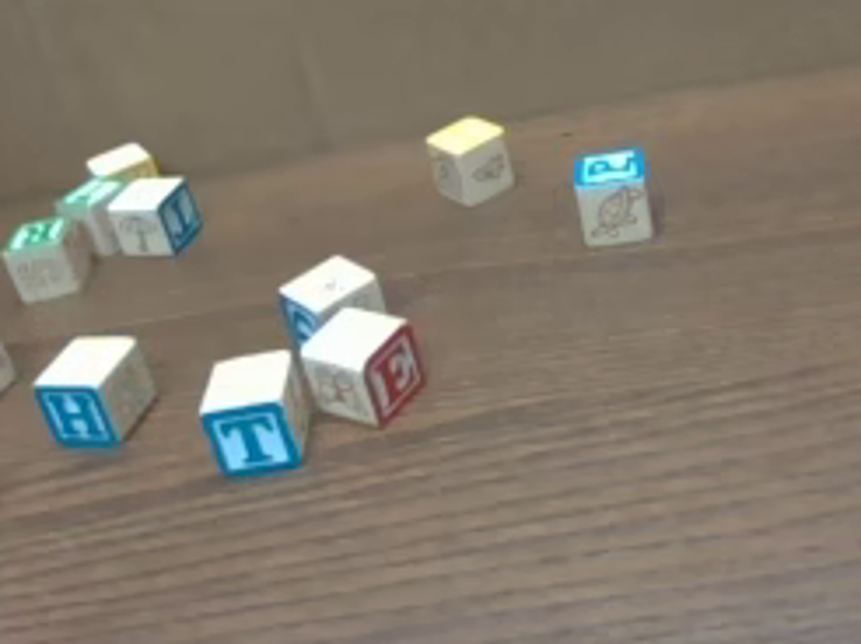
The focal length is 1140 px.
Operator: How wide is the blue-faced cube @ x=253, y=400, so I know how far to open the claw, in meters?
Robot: 0.035 meters.
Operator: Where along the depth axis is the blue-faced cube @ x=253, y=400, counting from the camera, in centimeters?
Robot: 39.4 centimeters.
